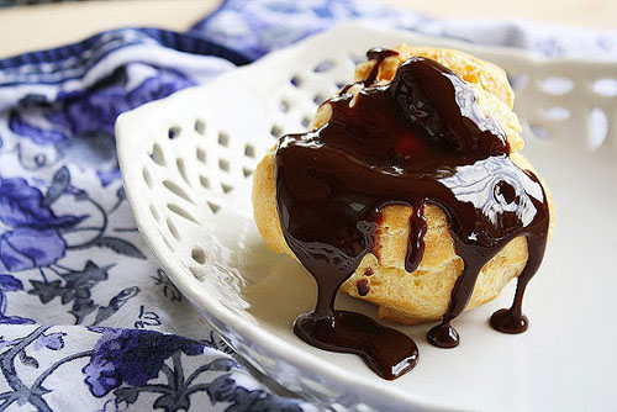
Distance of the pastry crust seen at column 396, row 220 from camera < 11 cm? No
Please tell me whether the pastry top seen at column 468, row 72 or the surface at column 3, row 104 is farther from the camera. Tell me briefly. The surface at column 3, row 104 is the more distant one.
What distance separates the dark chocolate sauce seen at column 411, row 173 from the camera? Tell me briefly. The camera is 27.2 cm from the dark chocolate sauce seen at column 411, row 173.
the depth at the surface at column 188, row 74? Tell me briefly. 42.2 cm or so.
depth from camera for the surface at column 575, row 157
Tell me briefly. Close to 35.9 cm.
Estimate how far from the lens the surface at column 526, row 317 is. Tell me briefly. The camera is 29.4 cm from the surface at column 526, row 317.
